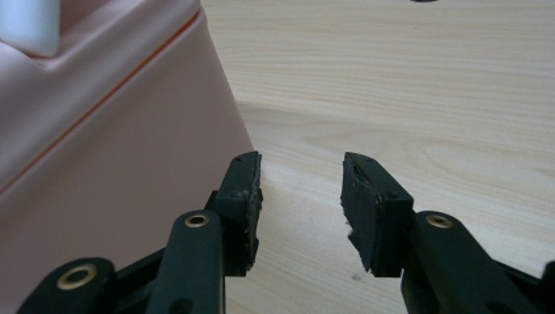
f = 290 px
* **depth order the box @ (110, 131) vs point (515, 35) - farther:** point (515, 35)
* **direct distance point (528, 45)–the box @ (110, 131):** 13.4 inches
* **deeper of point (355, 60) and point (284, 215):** point (355, 60)
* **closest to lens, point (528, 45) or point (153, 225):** point (153, 225)
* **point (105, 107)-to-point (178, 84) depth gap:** 1.1 inches
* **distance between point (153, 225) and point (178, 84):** 2.7 inches
